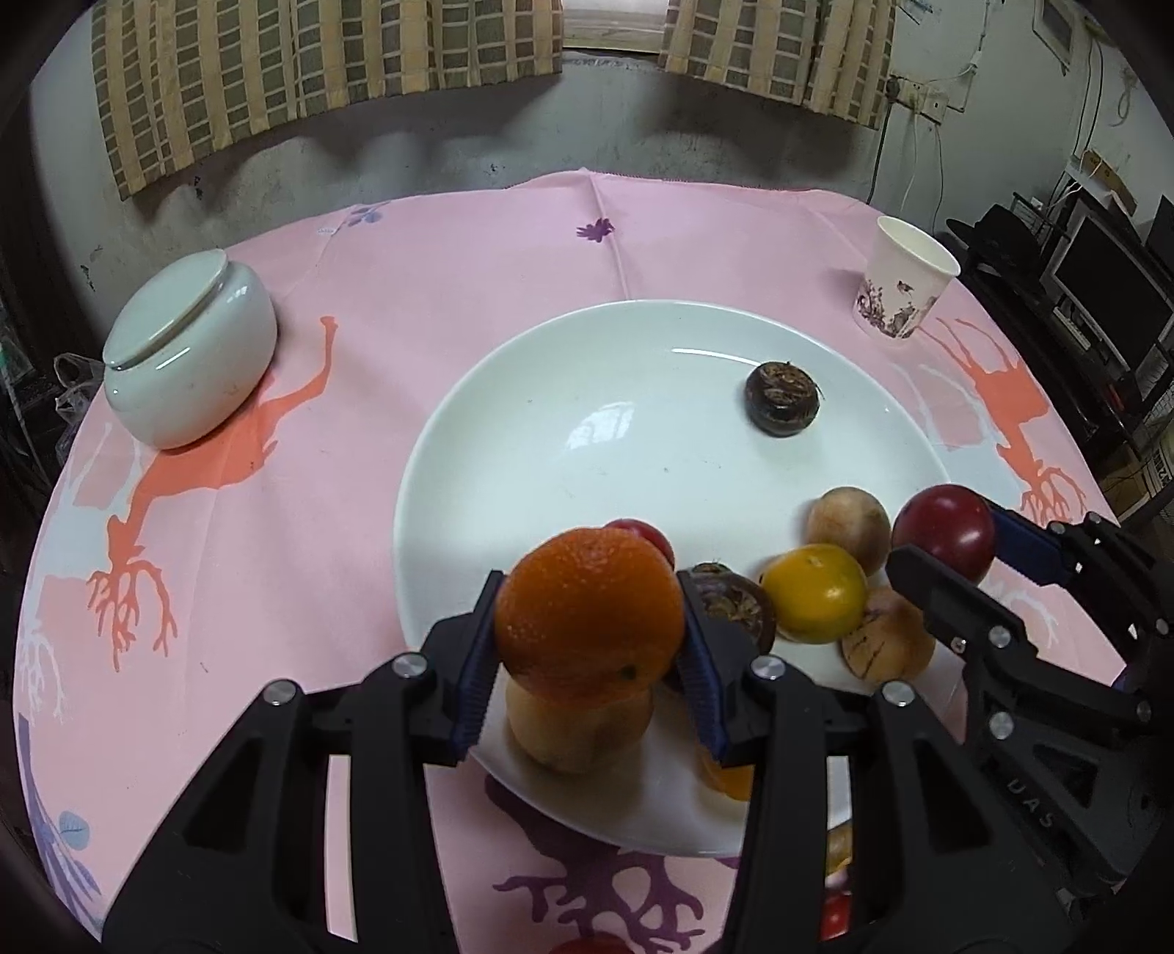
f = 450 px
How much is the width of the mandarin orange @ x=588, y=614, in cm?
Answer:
4.2
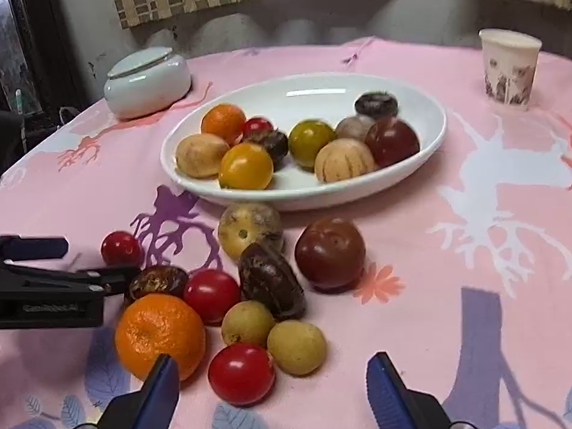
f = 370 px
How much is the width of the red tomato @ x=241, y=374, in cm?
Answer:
3.0
